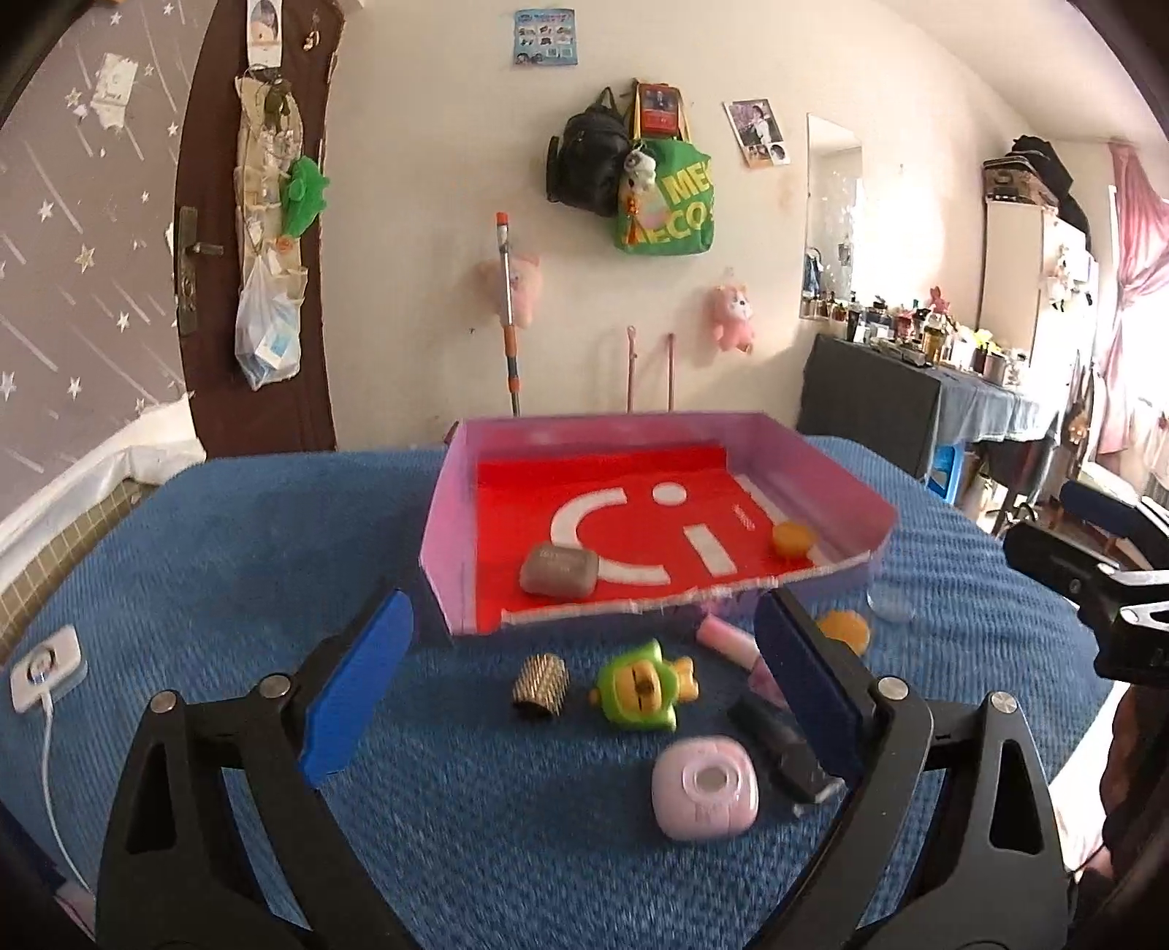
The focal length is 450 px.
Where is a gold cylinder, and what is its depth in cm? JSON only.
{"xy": [541, 688], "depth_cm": 20.0}
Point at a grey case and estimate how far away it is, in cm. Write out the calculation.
Location: (560, 571)
Edges: (522, 566), (597, 579)
Size in the image = √((597 − 522)² + (579 − 566)²) = 76 px
Real size ≈ 5.0 cm
Depth = focal length × real size / size in the image = 450 × 5.0 / 76 = 29.6 cm
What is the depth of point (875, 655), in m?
0.23
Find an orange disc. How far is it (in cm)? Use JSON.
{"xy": [793, 539], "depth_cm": 32.4}
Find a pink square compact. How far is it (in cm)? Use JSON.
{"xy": [706, 797], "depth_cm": 14.3}
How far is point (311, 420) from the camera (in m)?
1.26
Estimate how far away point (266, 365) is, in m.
0.80
